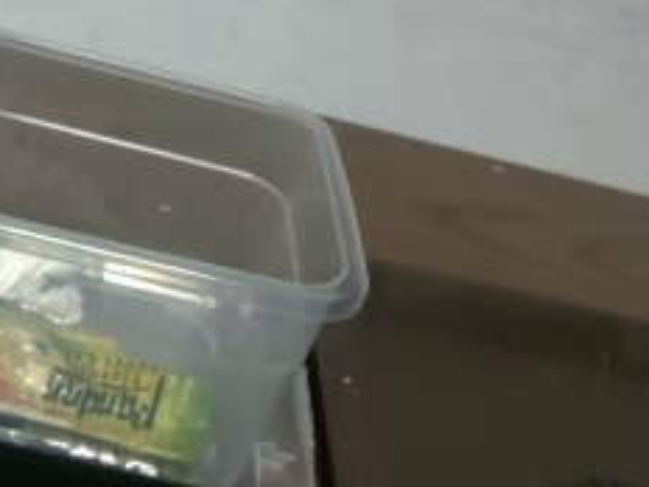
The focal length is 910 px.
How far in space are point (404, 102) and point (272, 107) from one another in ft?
0.941

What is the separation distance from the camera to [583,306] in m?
0.522

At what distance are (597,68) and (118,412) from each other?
43.8 centimetres

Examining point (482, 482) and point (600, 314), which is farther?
point (600, 314)

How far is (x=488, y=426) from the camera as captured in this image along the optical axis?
403 mm

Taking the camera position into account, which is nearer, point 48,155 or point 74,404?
point 74,404

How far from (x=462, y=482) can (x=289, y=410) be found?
7.1 centimetres

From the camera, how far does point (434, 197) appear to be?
0.577 m

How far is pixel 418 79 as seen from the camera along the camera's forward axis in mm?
624

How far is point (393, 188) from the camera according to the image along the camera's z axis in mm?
570

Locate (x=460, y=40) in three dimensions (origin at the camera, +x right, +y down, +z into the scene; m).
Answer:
(0.084, -0.132, 0.613)

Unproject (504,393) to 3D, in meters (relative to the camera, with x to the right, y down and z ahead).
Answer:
(0.076, 0.066, 0.429)

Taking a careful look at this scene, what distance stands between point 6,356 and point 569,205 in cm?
42.3

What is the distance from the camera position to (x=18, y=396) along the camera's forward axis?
30.2 centimetres

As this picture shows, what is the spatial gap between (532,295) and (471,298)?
37mm

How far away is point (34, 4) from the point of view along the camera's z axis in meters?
0.569

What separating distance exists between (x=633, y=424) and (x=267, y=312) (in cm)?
24.7

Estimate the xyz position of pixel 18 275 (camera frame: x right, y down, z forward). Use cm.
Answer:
(-8.6, 0.9, 24.7)

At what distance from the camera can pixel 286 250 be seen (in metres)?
0.348

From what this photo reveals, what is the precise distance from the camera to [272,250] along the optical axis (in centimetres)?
36.4

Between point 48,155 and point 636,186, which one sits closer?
point 48,155

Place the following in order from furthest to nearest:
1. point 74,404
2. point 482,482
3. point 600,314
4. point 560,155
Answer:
point 560,155
point 600,314
point 482,482
point 74,404

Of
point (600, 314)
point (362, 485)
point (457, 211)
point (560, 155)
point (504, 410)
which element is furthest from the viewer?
point (560, 155)
